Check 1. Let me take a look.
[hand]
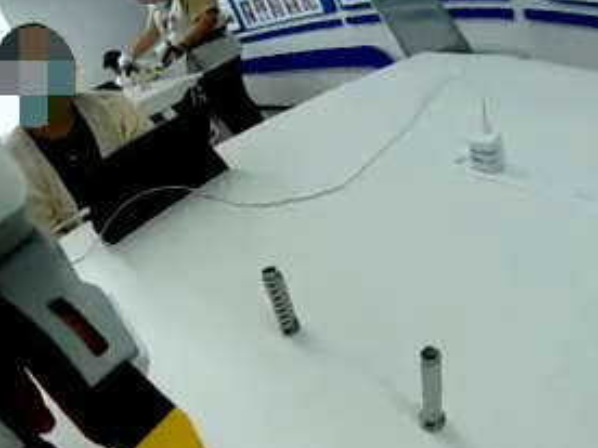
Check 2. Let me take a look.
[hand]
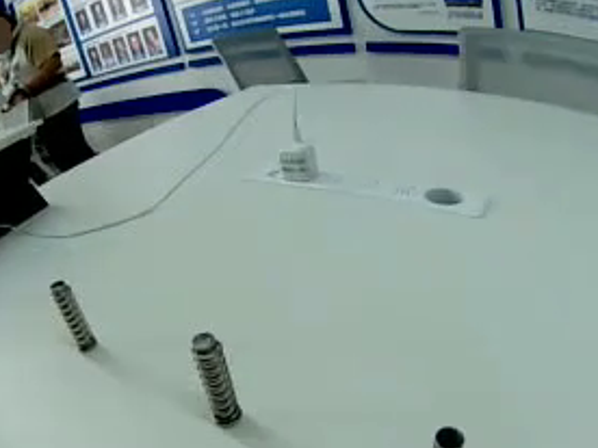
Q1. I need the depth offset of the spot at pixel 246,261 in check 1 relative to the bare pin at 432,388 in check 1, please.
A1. By about 23.3 centimetres.

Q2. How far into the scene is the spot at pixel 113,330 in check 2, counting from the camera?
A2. 31.7 centimetres or so.

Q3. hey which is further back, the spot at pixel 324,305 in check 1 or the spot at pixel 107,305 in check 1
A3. The spot at pixel 324,305 in check 1, it's more distant.

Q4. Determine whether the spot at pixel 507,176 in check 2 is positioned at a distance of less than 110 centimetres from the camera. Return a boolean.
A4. True

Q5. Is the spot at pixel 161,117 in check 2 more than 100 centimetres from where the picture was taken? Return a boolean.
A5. True

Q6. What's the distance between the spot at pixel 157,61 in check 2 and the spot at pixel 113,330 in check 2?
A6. Best guess: 303.0 centimetres.

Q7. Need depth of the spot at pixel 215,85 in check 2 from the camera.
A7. Its depth is about 281.8 centimetres.

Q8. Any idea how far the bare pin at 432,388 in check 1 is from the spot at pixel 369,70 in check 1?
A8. My estimate is 290.6 centimetres.

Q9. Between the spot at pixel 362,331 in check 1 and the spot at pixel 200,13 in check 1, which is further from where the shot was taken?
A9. The farther one is the spot at pixel 200,13 in check 1.

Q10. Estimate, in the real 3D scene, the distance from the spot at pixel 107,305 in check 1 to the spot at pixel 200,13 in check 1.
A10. Estimated: 237.8 centimetres.

